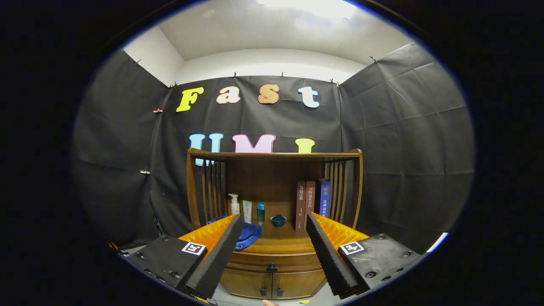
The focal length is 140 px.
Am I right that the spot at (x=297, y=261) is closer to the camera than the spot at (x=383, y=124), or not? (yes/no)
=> yes
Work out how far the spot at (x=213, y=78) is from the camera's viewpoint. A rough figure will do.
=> 1.18 m
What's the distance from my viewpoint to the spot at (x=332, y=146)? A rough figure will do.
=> 1.11 m
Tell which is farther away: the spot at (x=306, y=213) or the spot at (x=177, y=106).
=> the spot at (x=177, y=106)
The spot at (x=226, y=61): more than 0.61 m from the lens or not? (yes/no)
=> yes
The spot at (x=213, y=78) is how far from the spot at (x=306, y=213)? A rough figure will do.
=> 1.65 m
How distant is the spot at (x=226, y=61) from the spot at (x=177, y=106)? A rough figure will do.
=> 0.90 m
